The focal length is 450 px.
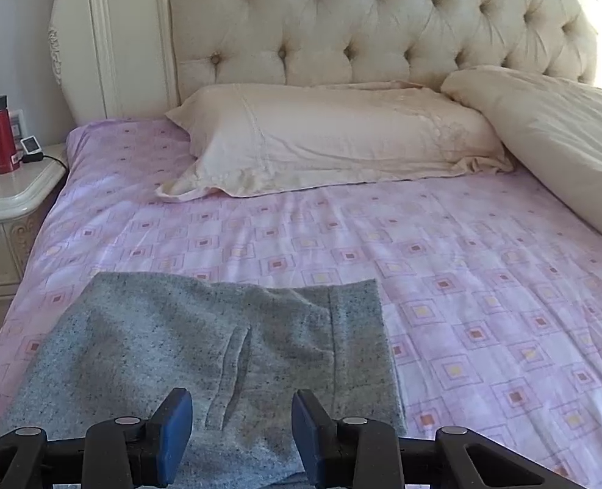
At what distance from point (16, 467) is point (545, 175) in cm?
83.0

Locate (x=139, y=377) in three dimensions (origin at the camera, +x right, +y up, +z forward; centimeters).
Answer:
(-10.8, -8.8, 28.2)

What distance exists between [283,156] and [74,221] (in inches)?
13.65

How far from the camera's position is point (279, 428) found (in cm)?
24.4

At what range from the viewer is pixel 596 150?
0.711 meters

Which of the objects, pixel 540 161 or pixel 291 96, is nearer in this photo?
pixel 540 161

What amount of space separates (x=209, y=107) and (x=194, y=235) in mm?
316

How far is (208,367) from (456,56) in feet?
3.522

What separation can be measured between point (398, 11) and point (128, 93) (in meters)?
0.684

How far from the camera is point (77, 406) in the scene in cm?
27.8

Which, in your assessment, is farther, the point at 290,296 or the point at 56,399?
the point at 290,296

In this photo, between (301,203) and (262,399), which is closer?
(262,399)

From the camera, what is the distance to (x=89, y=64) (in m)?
0.934

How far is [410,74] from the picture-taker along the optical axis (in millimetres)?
1076

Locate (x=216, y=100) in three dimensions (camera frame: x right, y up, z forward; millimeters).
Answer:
(-149, 268, 802)

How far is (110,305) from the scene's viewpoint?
0.357 m

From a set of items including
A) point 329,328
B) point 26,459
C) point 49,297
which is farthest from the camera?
point 49,297

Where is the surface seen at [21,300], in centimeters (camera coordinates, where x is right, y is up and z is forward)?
(-32.3, -5.9, 45.3)

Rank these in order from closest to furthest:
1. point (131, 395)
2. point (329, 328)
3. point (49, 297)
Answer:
point (131, 395)
point (329, 328)
point (49, 297)

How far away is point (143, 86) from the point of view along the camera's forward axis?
3.286 ft

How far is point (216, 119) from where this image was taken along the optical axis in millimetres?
728

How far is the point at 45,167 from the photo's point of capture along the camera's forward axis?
2.820 ft

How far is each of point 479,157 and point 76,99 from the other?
0.901 m
